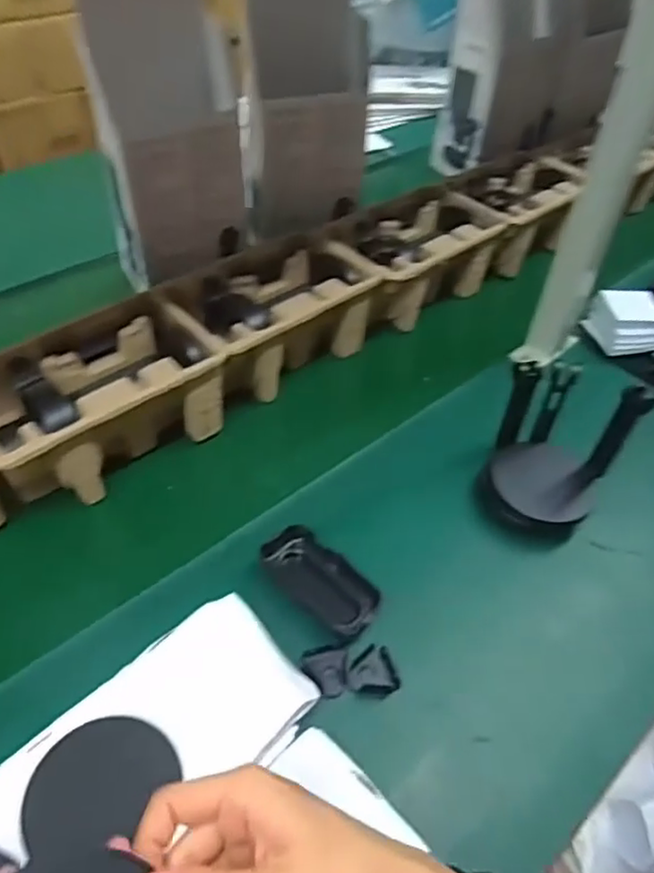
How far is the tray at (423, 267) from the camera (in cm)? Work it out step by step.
Opposite edges: (372, 300), (507, 222)
Physical span ≈ 20.9 cm
Span in pixels = sqrt((507 - 372)^2 + (300 - 222)^2) = 156 px
Focal length ≈ 630 px
Depth = focal length * physical span / span in pixels = 630 * 20.9 / 156 = 84.4 cm
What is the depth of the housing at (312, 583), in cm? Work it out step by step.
Opposite edges: (270, 540), (370, 622)
Physical span ≈ 11.1 cm
Span in pixels = sqrt((370 - 270)^2 + (622 - 540)^2) = 129 px
Depth = focal length * physical span / span in pixels = 630 * 11.1 / 129 = 54.2 cm
